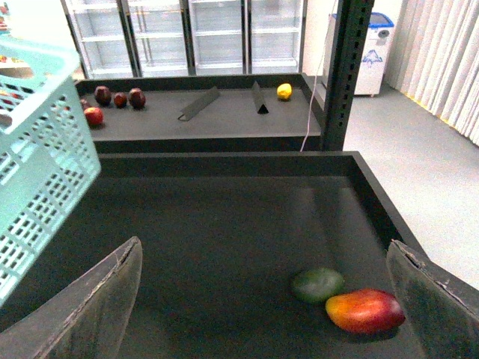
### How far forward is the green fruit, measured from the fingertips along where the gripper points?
about 274 mm

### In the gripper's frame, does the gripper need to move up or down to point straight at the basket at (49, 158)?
down

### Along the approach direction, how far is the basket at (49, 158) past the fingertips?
about 258 mm

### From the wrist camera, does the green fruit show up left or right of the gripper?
right

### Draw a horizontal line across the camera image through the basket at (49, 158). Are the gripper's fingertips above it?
no

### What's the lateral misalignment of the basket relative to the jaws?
left: 247 mm

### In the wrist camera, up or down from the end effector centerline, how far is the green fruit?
down: 334 mm

